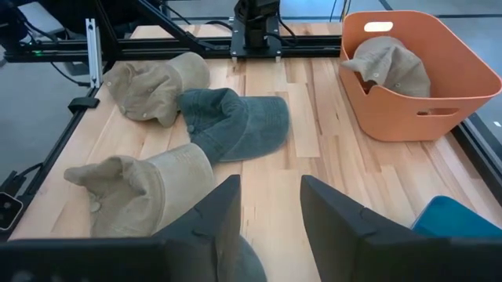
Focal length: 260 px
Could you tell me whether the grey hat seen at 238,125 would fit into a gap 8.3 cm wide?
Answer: No.
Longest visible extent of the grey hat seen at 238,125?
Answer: 18.6 cm.
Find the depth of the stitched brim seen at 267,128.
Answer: 44.0 cm.
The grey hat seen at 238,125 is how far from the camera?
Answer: 42.0 cm.
